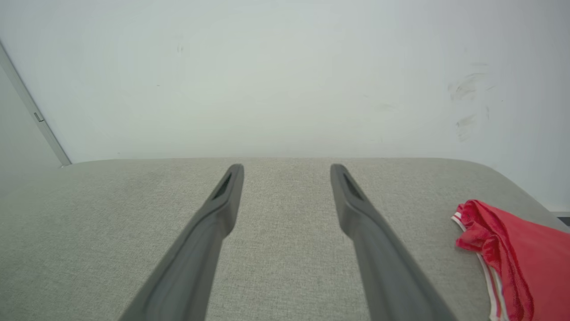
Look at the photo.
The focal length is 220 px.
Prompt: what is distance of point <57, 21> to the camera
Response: About 0.603m.

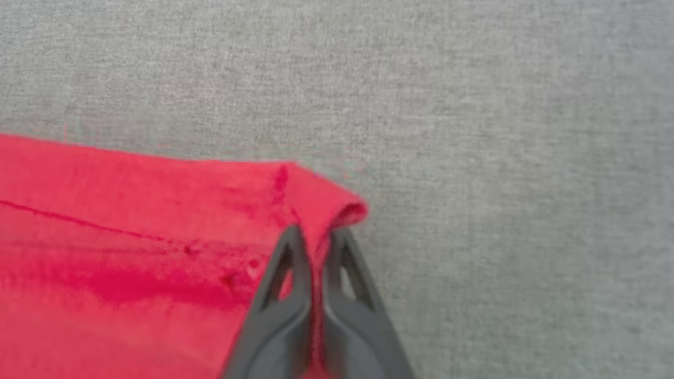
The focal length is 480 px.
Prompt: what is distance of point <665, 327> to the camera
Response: About 0.137m.

